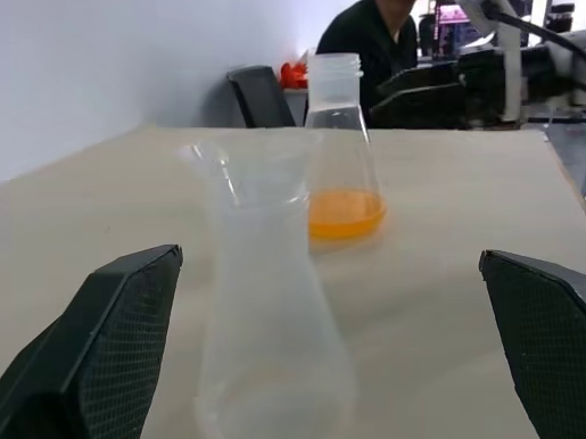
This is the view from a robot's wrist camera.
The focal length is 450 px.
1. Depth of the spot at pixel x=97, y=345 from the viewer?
~0.062 m
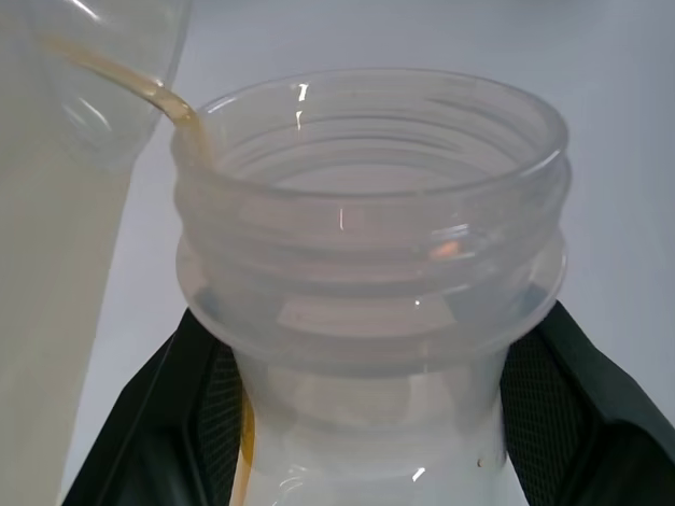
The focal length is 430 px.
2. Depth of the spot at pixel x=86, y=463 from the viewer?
~0.061 m
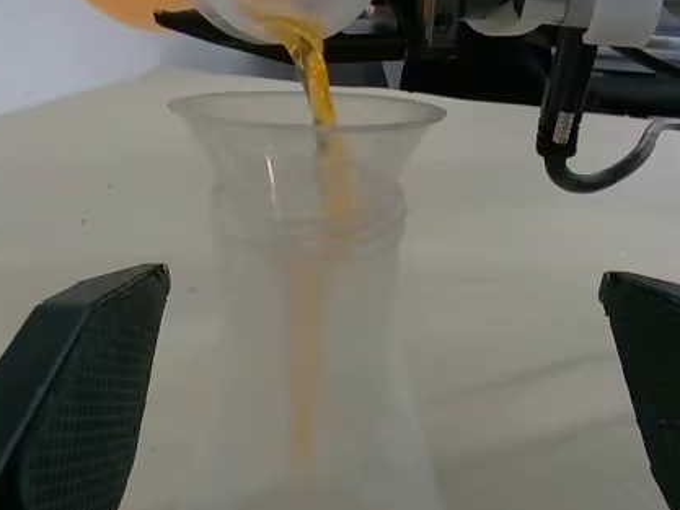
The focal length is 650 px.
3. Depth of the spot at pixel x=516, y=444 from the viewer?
~0.250 m
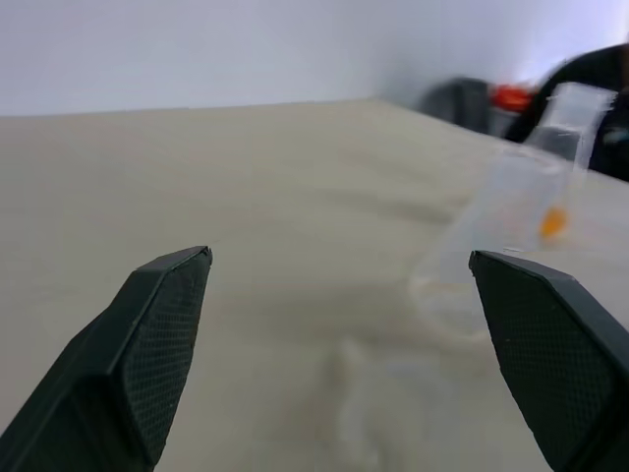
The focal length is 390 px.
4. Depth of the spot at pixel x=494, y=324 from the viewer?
~0.092 m
